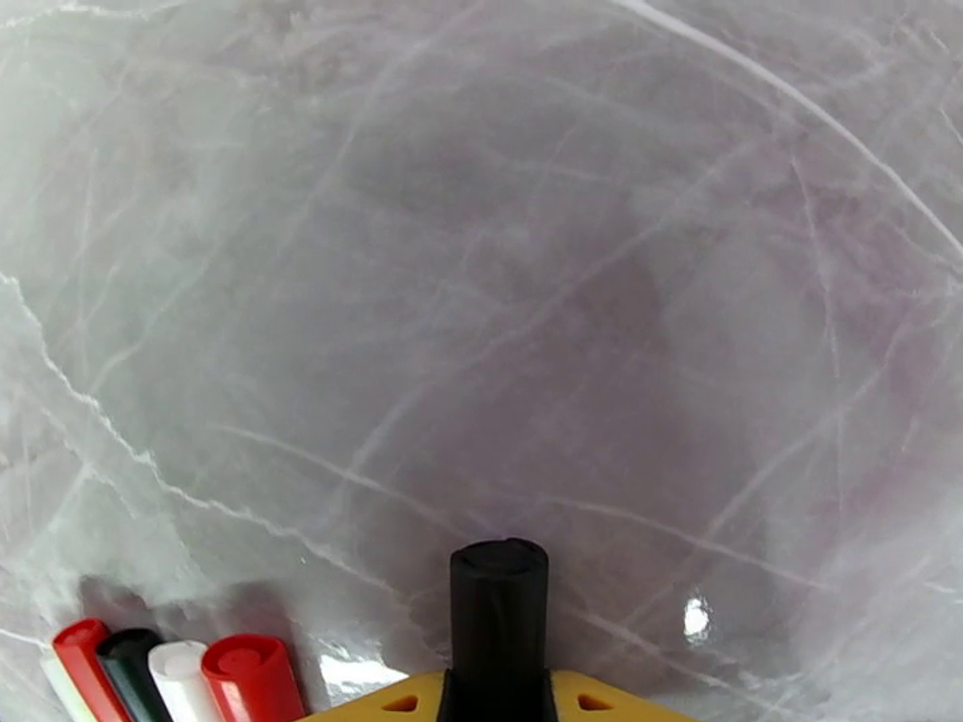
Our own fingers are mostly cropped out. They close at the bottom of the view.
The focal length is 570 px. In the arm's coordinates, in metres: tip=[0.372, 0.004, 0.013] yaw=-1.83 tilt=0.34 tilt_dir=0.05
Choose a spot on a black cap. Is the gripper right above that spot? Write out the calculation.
Black cap: at (497, 630)
Where the gripper would land: (507, 692)
Offset right in the image: about -0.001 m
Offset up in the image: about 0.016 m
Image right, in the arm's axes = (cos(yaw), sin(yaw)) = (cos(-1.83), sin(-1.83)) = (-0.256, -0.967)
Image up, in the arm's axes = (-sin(yaw), cos(yaw)) = (0.967, -0.256)
Move = offset right * image right + offset up * image up = -0.001 * (-0.256, -0.967) + 0.016 * (0.967, -0.256) = (0.016, -0.003) m
New position = tip + move = (0.372, 0.004) + (0.016, -0.003) = (0.388, 0.001) m
Length of the move = sqrt(0.016^2 + (-0.003)^2) = 0.016 m
Lined up (within 0.02 m)? 0.016 < 0.02, so yes
